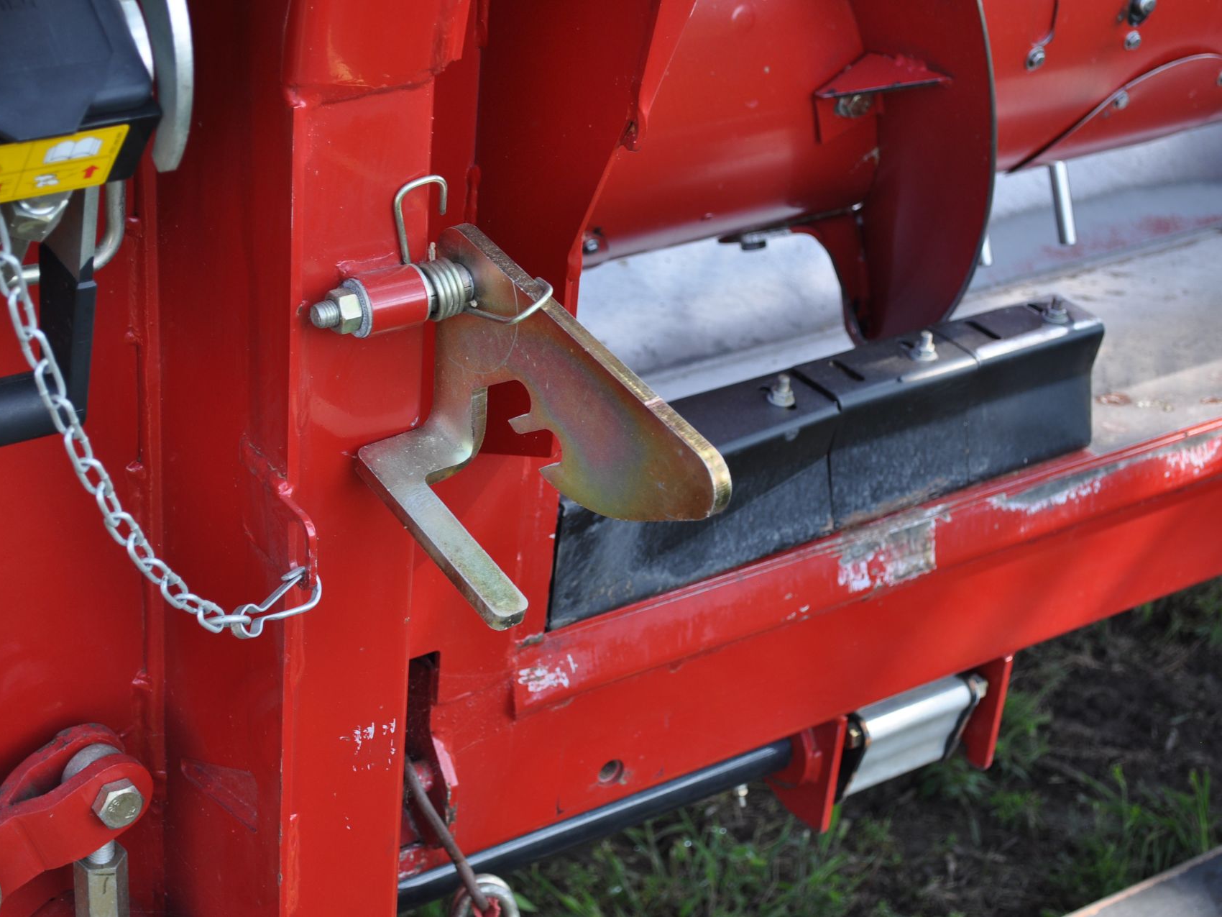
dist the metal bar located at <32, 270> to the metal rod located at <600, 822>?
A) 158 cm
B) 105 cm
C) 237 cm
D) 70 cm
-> D)
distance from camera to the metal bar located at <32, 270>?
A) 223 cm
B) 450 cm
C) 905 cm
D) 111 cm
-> D)
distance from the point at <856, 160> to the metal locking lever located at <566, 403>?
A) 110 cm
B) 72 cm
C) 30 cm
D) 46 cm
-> B)
